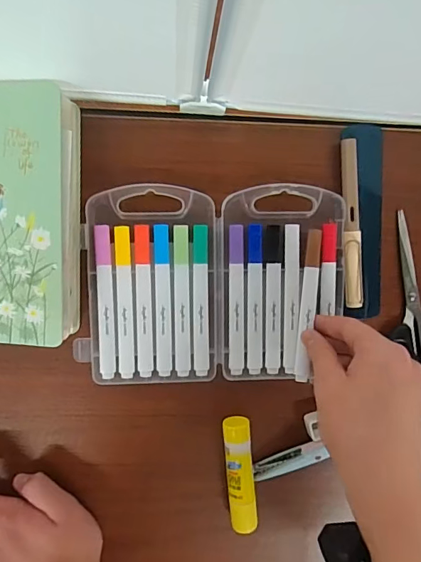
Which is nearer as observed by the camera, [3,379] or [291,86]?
[3,379]

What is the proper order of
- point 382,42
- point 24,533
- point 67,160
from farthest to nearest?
point 382,42
point 24,533
point 67,160

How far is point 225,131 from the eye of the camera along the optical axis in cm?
35.4

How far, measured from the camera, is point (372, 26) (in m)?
0.782

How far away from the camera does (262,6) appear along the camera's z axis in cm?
78.9

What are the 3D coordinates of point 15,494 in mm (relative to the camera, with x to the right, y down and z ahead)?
(-166, 182, 369)

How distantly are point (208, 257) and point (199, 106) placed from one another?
119 mm

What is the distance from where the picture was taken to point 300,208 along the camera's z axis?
36.3cm

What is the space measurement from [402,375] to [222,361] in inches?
5.70

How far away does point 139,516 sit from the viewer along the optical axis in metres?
0.410

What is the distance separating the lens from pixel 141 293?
358 mm

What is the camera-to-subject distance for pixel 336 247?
365mm

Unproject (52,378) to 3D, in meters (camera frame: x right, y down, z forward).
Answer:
(-0.136, 0.084, 0.375)

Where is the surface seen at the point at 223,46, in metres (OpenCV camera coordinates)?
(0.025, -0.439, 0.812)

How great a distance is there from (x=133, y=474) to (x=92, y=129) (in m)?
0.304

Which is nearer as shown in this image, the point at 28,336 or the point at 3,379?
the point at 28,336

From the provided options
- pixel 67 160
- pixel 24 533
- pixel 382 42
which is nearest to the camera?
pixel 67 160

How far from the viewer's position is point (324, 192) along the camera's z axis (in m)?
0.364

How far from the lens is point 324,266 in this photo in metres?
0.366

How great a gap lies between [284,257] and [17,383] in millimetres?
251

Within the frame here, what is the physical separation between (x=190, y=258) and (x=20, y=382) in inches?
7.07

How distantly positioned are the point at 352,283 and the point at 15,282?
0.268m

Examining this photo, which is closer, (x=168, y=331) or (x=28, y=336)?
(x=28, y=336)
